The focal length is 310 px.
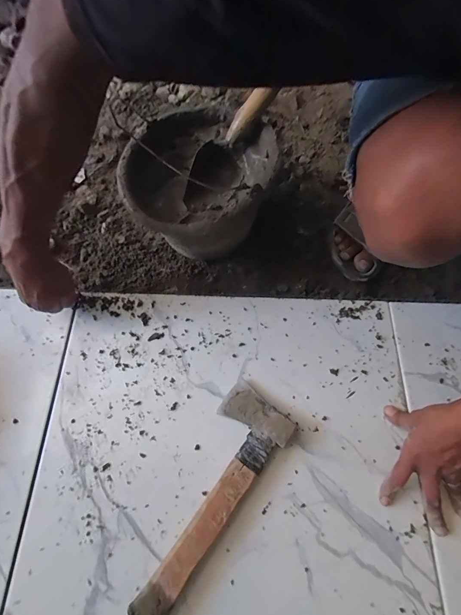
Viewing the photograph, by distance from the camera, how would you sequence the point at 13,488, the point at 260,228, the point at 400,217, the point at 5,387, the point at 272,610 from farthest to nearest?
the point at 260,228 > the point at 5,387 > the point at 13,488 > the point at 272,610 > the point at 400,217

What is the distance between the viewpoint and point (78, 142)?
30.4 centimetres

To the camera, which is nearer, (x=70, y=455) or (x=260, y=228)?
(x=70, y=455)

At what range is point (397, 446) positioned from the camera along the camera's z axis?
412 mm

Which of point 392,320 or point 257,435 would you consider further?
point 392,320

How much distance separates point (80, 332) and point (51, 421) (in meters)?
0.127

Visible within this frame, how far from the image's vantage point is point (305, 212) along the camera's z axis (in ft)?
1.933

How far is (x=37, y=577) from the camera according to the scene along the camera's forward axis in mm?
361

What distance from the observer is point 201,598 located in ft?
1.156

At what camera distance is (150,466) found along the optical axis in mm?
403

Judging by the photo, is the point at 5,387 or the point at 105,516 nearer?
the point at 105,516

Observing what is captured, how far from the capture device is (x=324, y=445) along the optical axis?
1.350 ft

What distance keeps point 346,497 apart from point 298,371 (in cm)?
16.7

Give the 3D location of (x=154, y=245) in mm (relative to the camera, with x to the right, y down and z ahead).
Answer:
(-139, -116, 569)

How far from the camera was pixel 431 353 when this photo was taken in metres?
0.458

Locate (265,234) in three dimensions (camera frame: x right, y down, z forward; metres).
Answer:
(0.066, -0.138, 0.571)

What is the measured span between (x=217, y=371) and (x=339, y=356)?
18.5 centimetres

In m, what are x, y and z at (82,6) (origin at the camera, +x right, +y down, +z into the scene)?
(-0.099, -0.202, 0.207)

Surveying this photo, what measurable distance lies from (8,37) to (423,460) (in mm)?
1286

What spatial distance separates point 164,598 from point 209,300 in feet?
1.191

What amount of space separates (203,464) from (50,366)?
0.264 meters

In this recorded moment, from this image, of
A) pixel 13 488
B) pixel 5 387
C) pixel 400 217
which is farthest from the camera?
pixel 5 387

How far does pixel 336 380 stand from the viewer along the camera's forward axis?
0.446 m
